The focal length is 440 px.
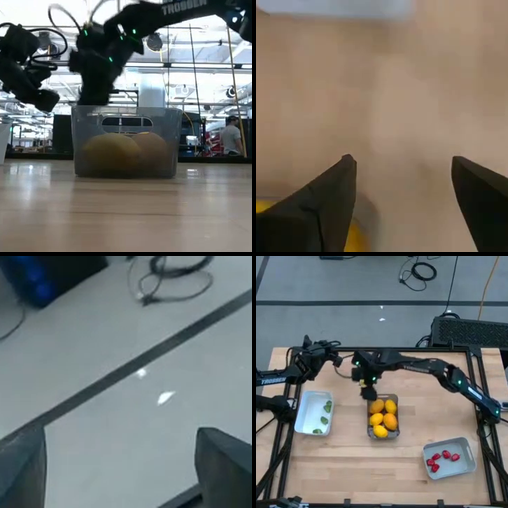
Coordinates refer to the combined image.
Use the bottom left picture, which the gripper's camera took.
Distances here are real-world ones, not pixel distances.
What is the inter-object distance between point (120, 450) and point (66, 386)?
0.442 meters

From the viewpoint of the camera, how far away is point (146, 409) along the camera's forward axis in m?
1.514

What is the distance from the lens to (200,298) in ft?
6.037

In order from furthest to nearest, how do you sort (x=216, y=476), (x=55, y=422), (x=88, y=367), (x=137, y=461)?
(x=88, y=367)
(x=55, y=422)
(x=137, y=461)
(x=216, y=476)

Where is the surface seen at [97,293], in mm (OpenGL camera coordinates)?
(-150, 447, -2173)

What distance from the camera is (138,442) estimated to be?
1424 mm

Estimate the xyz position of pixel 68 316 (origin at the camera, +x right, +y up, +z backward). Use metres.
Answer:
(-0.285, 0.319, -2.116)

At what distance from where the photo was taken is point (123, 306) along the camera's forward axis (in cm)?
200.8

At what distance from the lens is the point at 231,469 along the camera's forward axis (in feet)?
0.289

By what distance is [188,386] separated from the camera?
151.8 centimetres

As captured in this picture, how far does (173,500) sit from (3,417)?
1599 millimetres

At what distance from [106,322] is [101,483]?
837 millimetres

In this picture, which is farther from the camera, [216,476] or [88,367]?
[88,367]

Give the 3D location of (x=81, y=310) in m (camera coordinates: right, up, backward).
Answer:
(-0.225, 0.351, -2.114)

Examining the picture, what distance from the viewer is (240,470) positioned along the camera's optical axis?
0.276ft

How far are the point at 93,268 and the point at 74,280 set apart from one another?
0.394 feet

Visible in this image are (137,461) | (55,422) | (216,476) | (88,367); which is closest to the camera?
(216,476)

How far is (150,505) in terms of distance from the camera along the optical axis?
125.3 centimetres

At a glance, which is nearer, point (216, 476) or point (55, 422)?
point (216, 476)

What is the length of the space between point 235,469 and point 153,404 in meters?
1.435

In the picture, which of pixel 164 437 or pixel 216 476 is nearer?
pixel 216 476

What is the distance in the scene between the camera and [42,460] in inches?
3.69

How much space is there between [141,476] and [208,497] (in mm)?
1260
